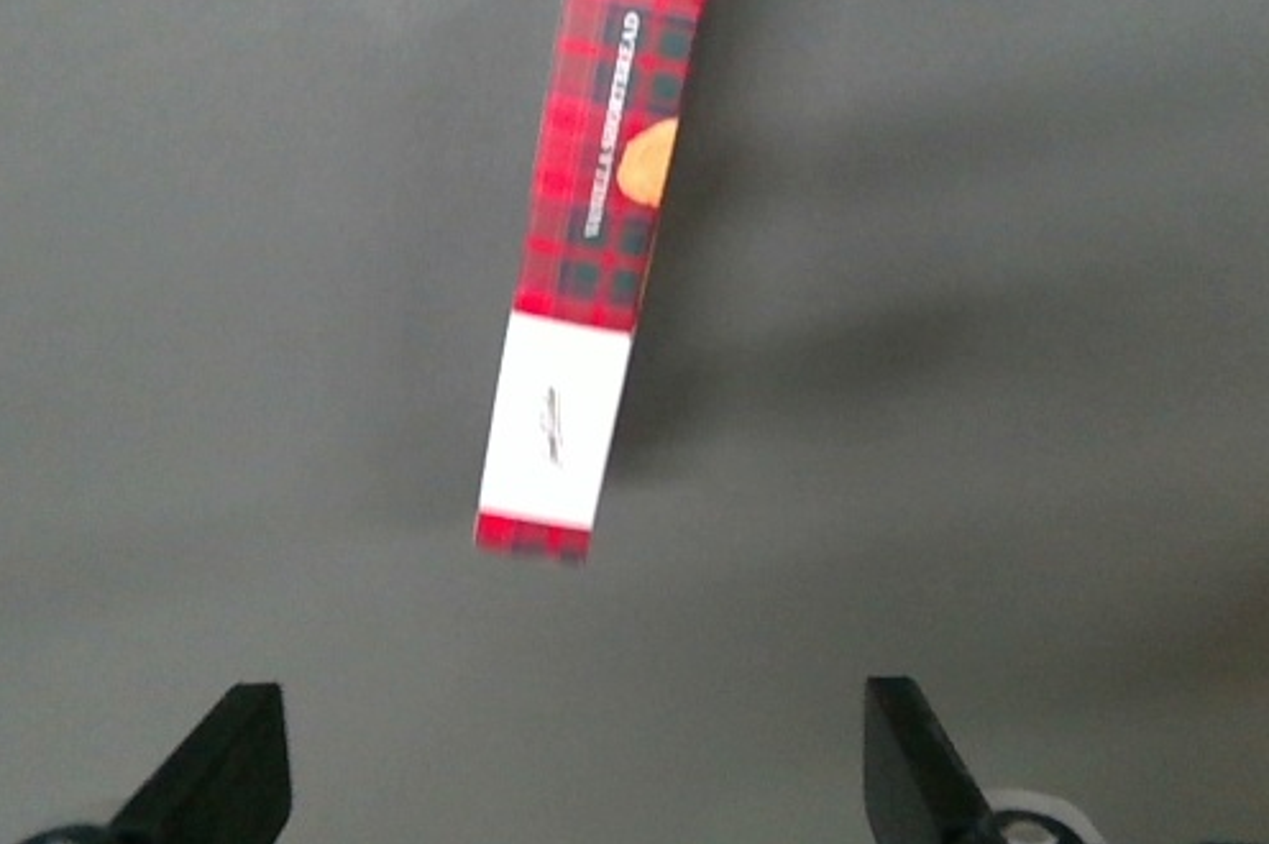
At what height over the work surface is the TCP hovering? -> 274 mm
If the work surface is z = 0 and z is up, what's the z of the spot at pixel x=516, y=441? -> 95 mm
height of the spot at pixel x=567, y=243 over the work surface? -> 95 mm
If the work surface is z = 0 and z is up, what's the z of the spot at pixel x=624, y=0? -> 96 mm
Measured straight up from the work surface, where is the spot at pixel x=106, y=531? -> 0 mm
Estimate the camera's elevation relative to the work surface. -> 406 mm
